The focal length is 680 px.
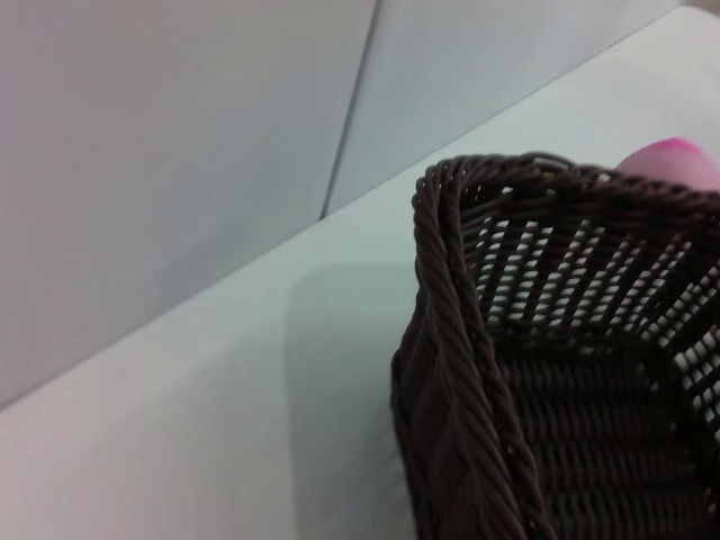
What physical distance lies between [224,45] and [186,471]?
0.197 metres

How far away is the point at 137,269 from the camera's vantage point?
334 millimetres

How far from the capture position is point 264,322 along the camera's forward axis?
1.314ft

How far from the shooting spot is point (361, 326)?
0.414 m

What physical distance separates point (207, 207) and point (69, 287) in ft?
0.244

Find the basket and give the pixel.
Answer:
[540, 428]

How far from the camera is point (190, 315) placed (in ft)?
1.283

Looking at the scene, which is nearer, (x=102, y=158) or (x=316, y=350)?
(x=102, y=158)

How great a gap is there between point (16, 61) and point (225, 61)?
0.086 metres

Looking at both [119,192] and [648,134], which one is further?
[648,134]

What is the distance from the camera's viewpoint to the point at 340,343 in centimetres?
40.2

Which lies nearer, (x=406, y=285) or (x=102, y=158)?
(x=102, y=158)

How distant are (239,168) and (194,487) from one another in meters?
0.155

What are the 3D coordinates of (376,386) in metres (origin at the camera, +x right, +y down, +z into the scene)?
(0.013, 0.064, 0.387)

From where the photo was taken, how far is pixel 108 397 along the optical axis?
34.9 cm

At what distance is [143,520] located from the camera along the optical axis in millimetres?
313

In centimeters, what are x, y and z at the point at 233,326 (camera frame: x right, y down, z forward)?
(-6.8, 3.1, 39.4)

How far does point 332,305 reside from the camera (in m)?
0.420
